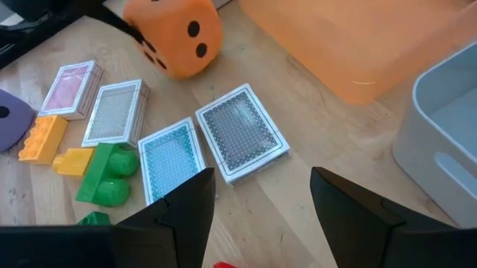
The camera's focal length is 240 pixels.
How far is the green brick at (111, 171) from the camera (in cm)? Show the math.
Actual size ≈ 6.1 cm
Endpoints: (98, 204), (122, 148)
Size in pixels = sqrt((122 - 98)^2 + (204 - 148)^2) = 61 px
Depth = focal length * actual size / size in pixels = 240 * 6.1 / 61 = 24.0 cm
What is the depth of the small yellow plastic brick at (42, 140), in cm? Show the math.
Actual size ≈ 6.7 cm
Endpoints: (32, 163), (54, 115)
Size in pixels = sqrt((54 - 32)^2 + (163 - 115)^2) = 53 px
Depth = focal length * actual size / size in pixels = 240 * 6.7 / 53 = 30.3 cm
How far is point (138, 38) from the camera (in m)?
0.24
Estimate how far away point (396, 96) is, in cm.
23.0
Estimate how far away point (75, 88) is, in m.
0.34
